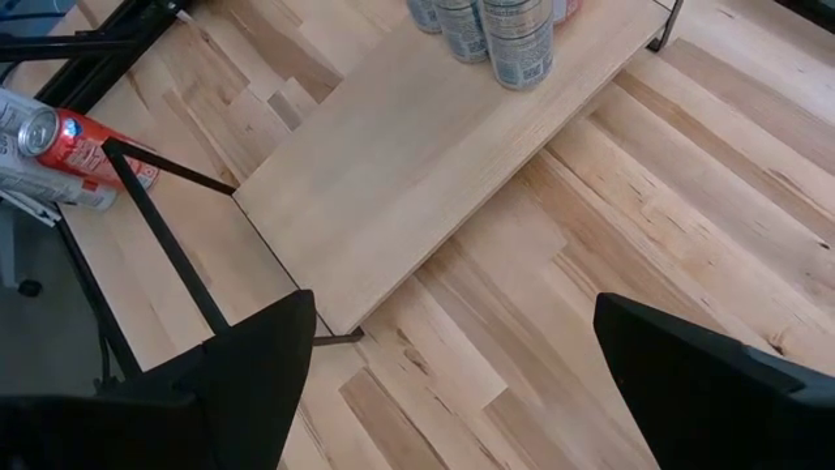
### In standard image coordinates, where y grows downward, which of the plank at column 419, row 137 or the can at column 517, row 20 has the smaller y value?
The can

### Using the usual image convention with the origin at the top-left corner, which has a greater row index: the can at column 517, row 20 or the plank at column 419, row 137?
The plank

